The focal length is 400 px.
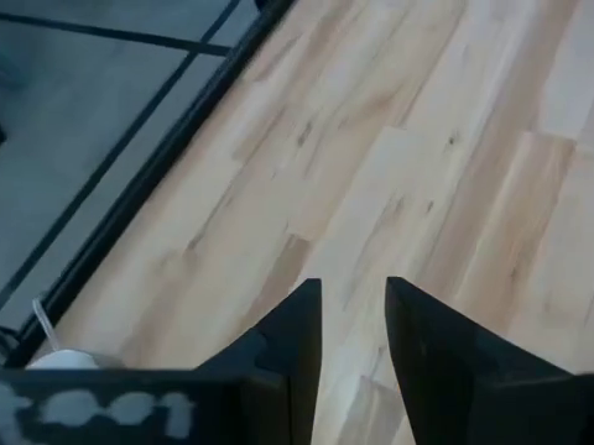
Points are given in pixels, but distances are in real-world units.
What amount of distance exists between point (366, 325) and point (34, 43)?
3.47 m

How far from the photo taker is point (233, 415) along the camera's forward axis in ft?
0.12

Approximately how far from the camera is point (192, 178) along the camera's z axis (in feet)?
1.56

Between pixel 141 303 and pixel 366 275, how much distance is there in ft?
0.76

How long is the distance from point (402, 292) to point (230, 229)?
13.35 inches

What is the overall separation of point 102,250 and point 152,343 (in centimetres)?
13.7

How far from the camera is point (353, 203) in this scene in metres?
0.38

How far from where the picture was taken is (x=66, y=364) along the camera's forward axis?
36.6 cm

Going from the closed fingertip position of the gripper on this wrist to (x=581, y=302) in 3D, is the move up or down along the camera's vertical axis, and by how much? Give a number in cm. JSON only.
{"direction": "down", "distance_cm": 3.8}

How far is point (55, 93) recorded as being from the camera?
8.137 ft

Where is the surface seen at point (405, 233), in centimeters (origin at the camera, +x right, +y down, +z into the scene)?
(9.6, 0.9, 35.0)

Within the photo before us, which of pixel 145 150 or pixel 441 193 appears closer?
pixel 441 193

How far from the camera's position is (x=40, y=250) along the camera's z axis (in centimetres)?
182.1

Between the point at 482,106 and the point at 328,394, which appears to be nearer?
the point at 328,394

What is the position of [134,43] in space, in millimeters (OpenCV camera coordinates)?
(-971, -1071, 2458)

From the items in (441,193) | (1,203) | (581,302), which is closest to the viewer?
(581,302)

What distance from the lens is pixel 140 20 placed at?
259.6cm

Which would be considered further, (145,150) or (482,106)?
(145,150)

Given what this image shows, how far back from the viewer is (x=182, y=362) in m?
0.36

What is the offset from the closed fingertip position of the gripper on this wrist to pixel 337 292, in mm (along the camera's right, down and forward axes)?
(19, 40, 238)

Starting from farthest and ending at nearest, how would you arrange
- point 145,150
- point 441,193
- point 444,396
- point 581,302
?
point 145,150
point 441,193
point 581,302
point 444,396

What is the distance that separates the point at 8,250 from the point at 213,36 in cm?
148.1

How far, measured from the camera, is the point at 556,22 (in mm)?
403

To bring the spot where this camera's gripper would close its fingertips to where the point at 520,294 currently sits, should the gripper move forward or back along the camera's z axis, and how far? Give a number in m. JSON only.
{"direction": "forward", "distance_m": 0.185}

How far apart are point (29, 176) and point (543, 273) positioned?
2443 millimetres

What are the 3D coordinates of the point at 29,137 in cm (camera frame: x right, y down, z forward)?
(-150.3, -47.6, 233.3)

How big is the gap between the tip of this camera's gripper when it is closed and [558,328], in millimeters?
244
